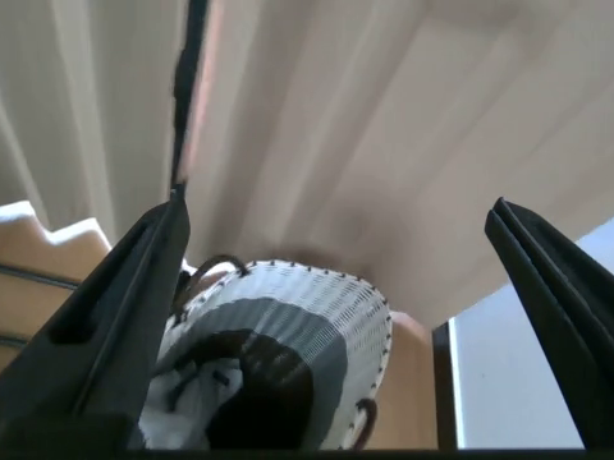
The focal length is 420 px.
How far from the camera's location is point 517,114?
67.5cm

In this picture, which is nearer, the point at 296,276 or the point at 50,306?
the point at 296,276

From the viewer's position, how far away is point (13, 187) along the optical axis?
104.5 centimetres

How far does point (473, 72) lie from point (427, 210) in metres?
0.331

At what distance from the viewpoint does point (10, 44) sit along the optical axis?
67.6 cm

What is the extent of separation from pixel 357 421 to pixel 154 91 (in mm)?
654

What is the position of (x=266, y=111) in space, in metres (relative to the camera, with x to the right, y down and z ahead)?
(-0.070, -0.203, 0.714)

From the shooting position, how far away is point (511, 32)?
570 millimetres

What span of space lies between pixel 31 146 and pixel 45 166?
2.65 inches

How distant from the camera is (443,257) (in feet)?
3.395

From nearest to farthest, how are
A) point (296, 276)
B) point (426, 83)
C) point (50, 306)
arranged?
point (426, 83)
point (296, 276)
point (50, 306)

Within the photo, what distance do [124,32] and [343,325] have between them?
668 millimetres

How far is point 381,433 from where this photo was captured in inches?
44.55

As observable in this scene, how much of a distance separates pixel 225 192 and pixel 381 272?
476 millimetres

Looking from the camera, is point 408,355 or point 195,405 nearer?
point 195,405

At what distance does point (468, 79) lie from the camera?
2.083 ft

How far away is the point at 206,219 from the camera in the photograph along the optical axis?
0.994 m

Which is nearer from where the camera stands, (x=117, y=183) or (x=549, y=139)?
(x=549, y=139)

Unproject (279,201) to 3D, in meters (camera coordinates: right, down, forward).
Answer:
(-0.061, -0.063, 0.914)

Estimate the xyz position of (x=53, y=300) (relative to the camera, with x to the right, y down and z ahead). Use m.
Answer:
(-0.631, 0.176, 1.030)

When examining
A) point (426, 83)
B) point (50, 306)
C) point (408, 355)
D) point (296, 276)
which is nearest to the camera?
point (426, 83)

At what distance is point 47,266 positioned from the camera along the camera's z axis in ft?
3.529

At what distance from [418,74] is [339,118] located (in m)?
0.146
